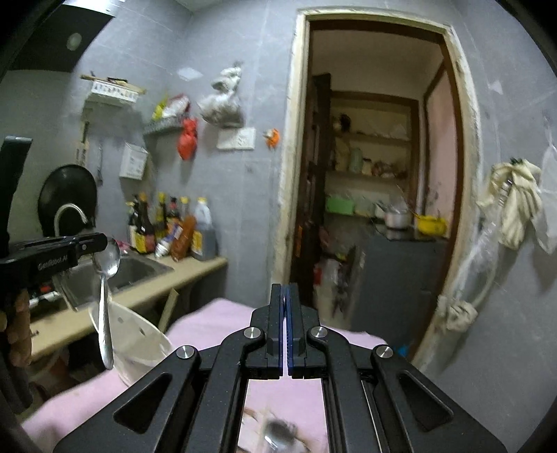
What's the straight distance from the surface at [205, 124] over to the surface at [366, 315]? 132.1 centimeters
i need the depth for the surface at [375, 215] 179.4 centimeters
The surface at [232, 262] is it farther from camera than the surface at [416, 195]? no
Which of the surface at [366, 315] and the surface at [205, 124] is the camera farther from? the surface at [366, 315]
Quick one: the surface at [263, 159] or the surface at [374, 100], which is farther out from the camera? the surface at [374, 100]
